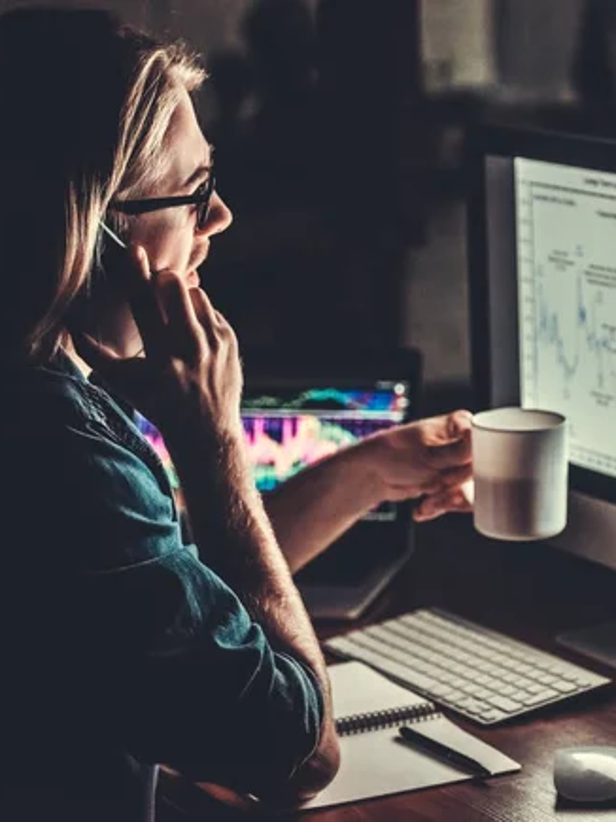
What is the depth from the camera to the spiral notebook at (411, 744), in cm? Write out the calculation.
Edge pixels: (302, 807), (520, 766)
Actual span across the view ~ 19.3 cm
Span in pixels = sqrt((520 - 302)**2 + (807 - 766)**2) = 222 px
Focal length ~ 1640 px
Distance = focal length * actual span / span in pixels = 1640 * 19.3 / 222 = 142.6 cm
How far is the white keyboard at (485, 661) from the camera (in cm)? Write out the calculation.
Edge pixels: (327, 641), (609, 682)
Actual span across the view ~ 27.6 cm
Span in pixels = sqrt((609 - 327)**2 + (682 - 641)**2) = 285 px
Distance = focal length * actual span / span in pixels = 1640 * 27.6 / 285 = 158.8 cm
